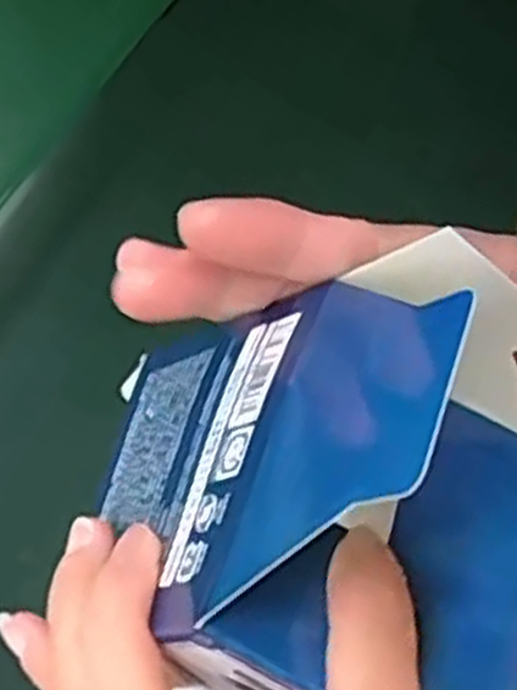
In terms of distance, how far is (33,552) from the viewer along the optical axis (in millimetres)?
416

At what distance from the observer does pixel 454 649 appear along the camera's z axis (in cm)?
21.9

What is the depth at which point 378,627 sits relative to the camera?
0.647 ft

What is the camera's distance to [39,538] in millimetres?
417

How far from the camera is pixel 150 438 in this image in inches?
10.28

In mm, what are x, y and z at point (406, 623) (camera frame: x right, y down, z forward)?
(30, 55, 200)

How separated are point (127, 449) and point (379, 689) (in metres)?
0.11

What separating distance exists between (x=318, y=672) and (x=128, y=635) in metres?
0.04

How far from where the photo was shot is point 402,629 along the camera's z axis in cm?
19.9

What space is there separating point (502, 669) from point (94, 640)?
9.0 centimetres

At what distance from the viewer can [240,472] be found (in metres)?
0.21

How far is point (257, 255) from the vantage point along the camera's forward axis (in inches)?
8.43

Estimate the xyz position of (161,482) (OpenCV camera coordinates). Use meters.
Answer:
(-0.023, 0.032, 0.243)

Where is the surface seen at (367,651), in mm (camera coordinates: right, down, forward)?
(22, 58, 193)

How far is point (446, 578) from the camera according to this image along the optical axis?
22.6 cm
